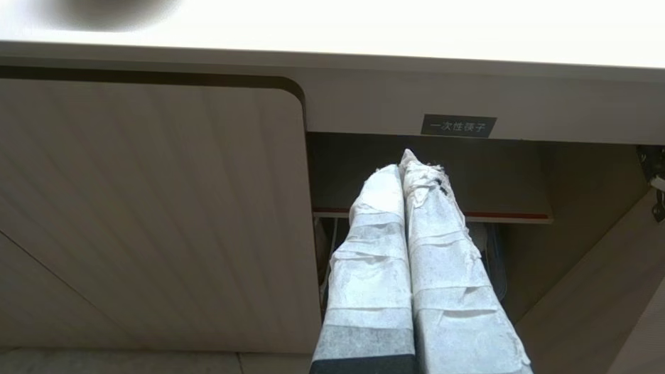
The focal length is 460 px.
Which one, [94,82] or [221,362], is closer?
[94,82]

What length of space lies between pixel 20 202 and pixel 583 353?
795mm

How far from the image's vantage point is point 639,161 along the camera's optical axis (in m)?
0.512

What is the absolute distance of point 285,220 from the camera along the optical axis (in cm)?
56.1

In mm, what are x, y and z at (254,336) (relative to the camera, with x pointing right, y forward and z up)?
(-166, 987, -322)

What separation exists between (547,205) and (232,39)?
2.072 feet

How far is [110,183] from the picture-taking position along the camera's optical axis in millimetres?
513

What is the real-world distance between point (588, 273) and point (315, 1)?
1.809 ft

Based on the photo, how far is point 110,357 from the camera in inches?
44.62

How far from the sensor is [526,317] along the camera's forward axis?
86.5 cm

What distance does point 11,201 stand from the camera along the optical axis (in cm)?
55.4

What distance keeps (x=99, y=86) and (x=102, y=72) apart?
1.2cm

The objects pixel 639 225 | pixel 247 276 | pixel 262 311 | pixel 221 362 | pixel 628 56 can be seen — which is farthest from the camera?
pixel 221 362

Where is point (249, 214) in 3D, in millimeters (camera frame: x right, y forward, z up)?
(-98, 552, -33)

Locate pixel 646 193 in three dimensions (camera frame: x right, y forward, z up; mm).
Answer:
(379, 522, -7)

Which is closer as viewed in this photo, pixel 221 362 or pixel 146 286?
pixel 146 286

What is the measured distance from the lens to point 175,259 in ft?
2.194

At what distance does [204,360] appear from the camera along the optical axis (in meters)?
1.124

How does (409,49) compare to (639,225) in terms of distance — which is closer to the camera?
(409,49)

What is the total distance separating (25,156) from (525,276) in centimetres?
81.7

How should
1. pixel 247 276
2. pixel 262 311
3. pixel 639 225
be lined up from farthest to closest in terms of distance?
pixel 262 311 → pixel 247 276 → pixel 639 225

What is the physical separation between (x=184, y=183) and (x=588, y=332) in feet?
1.993

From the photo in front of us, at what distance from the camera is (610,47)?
0.361 m
